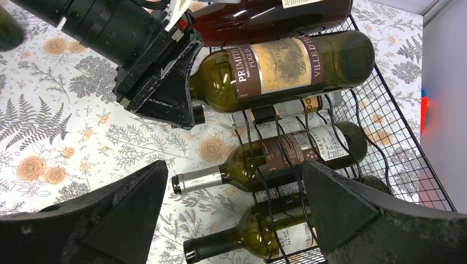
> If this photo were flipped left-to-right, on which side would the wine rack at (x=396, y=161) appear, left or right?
Left
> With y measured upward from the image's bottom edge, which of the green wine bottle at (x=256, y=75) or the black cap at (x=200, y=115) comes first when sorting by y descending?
The green wine bottle
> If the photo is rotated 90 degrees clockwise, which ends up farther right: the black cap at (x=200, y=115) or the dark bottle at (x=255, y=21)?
The dark bottle
